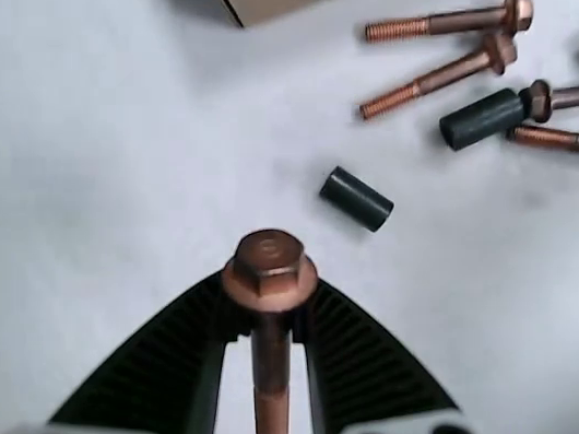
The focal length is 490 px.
[request] Which one's nearer, the spot at column 42, row 308 or the spot at column 366, row 27?
[reply] spot at column 366, row 27
[request] Depth-wise, the spot at column 410, row 21 or the spot at column 62, row 253: which comes first?
[reply] spot at column 410, row 21
[request] In this picture, how far from the camera is the spot at column 533, row 219 (centimeters)? Round it. Digits only.
[reply] 25
[request] Could you work out the distance between the spot at column 42, row 308 and the spot at column 62, row 253 (centimeters)? Round it. Digits only.
[reply] 3
[request] Camera distance of the spot at column 213, row 120 (centimeters)? Round it. Digits only.
[reply] 25
[request] What depth does the camera see the spot at column 37, row 161 at (centimeters)? Round it. Digits only.
[reply] 26
